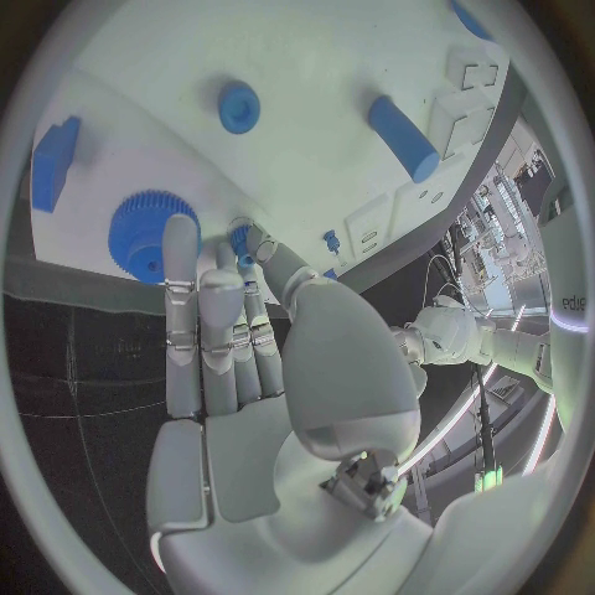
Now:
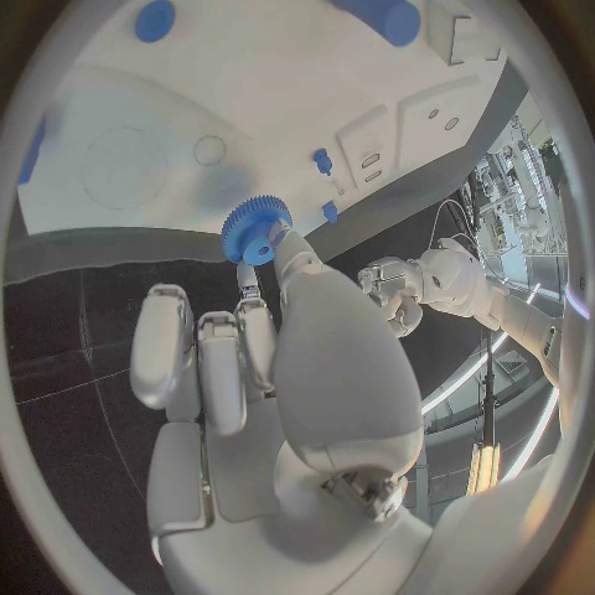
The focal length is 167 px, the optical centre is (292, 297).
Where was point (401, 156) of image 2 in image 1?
[393, 229]
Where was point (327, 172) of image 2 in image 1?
[335, 251]
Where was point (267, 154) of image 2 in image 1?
[287, 234]
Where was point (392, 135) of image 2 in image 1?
[388, 214]
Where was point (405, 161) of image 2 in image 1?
[397, 232]
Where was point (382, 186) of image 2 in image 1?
[375, 252]
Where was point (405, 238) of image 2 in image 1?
[394, 292]
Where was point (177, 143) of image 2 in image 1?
[214, 217]
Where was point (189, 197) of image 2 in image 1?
[212, 264]
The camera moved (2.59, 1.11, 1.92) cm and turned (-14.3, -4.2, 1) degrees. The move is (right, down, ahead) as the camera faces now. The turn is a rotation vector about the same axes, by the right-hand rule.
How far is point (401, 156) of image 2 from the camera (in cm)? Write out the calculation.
Same point in image 1: (393, 229)
Lens distortion: too large to triangulate
Depth ≈ 16.2 cm
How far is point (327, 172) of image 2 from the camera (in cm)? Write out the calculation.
Same point in image 1: (335, 251)
Lens distortion: too large to triangulate
Depth ≈ 14.2 cm
